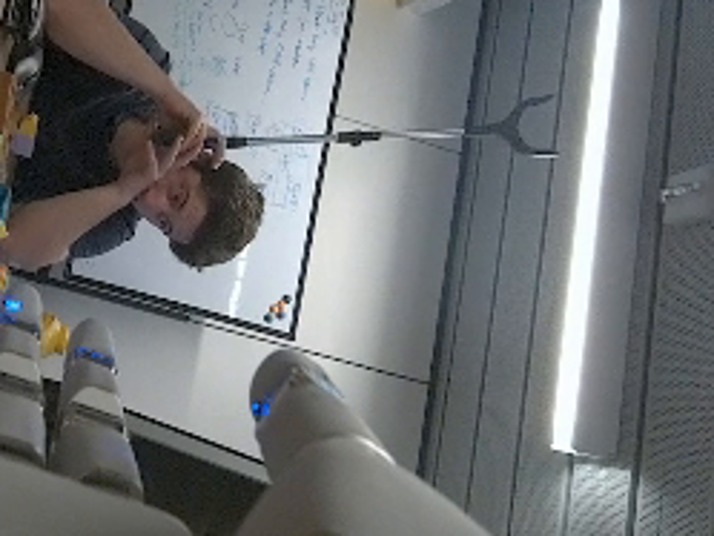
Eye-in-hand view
Verify: point [609, 442] has smaller depth from the camera than point [119, 90]. Return a boolean.
false
distance from point [609, 442] to point [660, 379] in m? Roughly is fine.
Looks like 0.2 meters.
Need depth of point [577, 41] from the camera. In m, please. Roughly is fine.
Depth: 2.4 meters.
i need the depth for point [566, 288]
In m, please. Roughly is fine.
The camera is 2.0 meters from point [566, 288].
What's the 3D distance point [417, 216] to point [119, 90] in m? Roughly is fine.
It comes to 1.5 meters.
Out of point [660, 379] and point [417, 216], which one is the farther away?
Point [417, 216] is farther.
what's the real distance point [577, 41] to point [276, 81]
In m, please. Roughly is fine.
They're about 0.9 meters apart.
What's the range from the camera to point [276, 81] in m? Roughly is fine.
It's 2.3 meters away.
